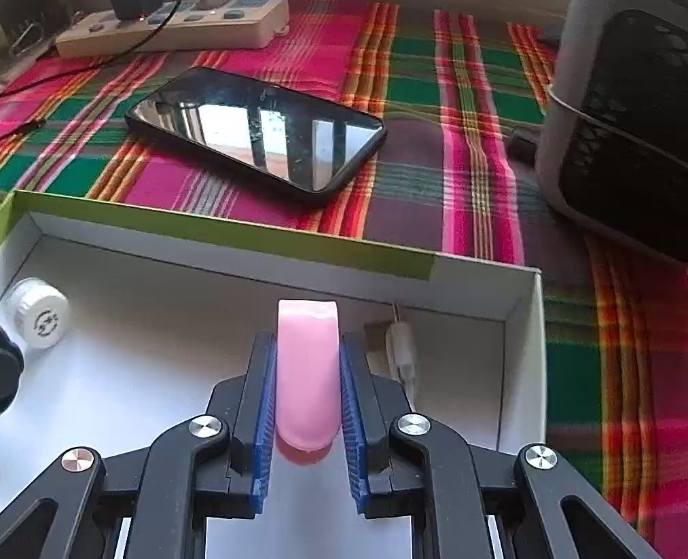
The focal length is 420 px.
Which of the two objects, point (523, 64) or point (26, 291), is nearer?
point (26, 291)

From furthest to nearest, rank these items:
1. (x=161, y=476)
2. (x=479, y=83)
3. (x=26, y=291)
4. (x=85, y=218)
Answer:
1. (x=479, y=83)
2. (x=85, y=218)
3. (x=26, y=291)
4. (x=161, y=476)

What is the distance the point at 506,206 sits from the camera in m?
0.201

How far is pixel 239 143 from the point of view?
214mm

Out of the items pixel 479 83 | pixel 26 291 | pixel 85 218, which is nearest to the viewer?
pixel 26 291

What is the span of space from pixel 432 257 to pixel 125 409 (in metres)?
0.127

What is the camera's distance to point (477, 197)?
0.673 feet

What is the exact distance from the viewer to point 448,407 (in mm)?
143

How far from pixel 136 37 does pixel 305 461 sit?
15.14 inches

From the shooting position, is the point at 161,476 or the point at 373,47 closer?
the point at 161,476

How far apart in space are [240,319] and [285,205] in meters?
0.065

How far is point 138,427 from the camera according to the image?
0.137 m

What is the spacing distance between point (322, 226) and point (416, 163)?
6.8cm

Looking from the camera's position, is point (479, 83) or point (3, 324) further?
point (479, 83)

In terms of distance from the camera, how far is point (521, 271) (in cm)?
13.5

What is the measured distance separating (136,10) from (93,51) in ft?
0.212

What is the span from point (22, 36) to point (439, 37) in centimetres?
51.4

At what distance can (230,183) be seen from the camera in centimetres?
20.8

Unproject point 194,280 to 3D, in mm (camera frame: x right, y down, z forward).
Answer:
(-64, 1, 172)

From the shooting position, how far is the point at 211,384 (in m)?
0.148

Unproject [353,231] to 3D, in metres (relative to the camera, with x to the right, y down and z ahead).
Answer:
(0.004, -0.022, 0.191)

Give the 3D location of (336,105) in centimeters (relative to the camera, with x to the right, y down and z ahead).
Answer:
(-0.3, -10.3, 23.3)

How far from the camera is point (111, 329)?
15.9cm
